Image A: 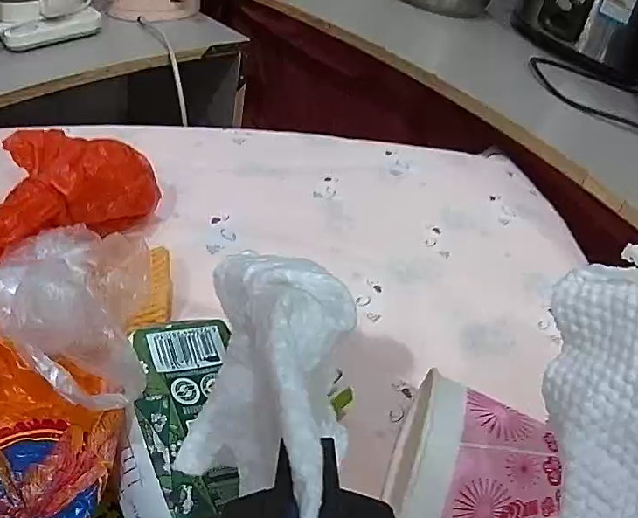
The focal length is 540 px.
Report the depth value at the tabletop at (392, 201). about 15.7 inches
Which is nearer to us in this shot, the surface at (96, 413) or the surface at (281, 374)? the surface at (281, 374)
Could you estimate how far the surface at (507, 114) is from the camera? about 19.8 inches
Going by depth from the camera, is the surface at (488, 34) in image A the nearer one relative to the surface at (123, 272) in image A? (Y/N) N
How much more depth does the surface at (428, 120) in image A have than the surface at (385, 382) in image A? about 13.2 inches
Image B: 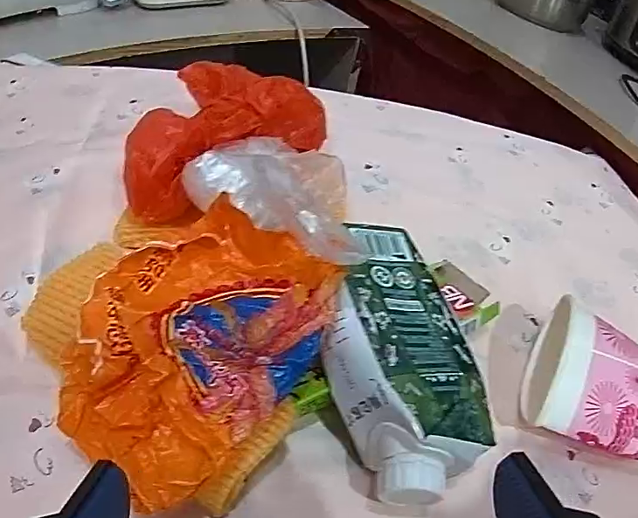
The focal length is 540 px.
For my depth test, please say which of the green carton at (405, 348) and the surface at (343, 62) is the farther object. the surface at (343, 62)
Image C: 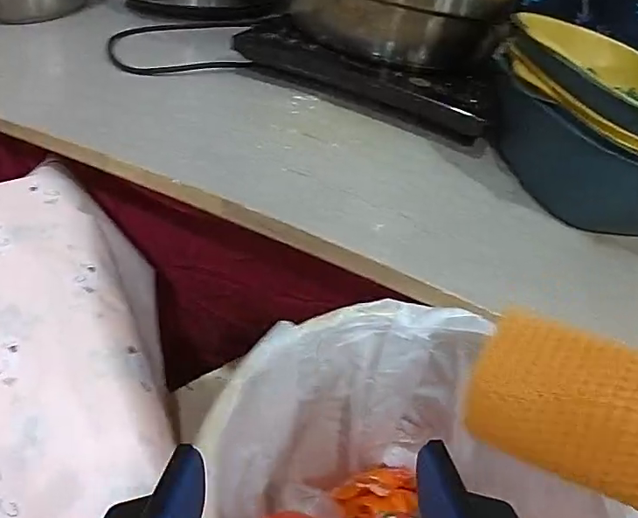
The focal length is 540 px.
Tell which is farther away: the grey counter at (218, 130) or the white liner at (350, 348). the grey counter
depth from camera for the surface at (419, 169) about 18.3 inches
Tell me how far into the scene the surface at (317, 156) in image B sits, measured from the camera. about 11.5 inches
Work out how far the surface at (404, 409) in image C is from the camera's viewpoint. about 15.1 inches
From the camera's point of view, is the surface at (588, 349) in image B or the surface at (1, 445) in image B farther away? the surface at (588, 349) in image B
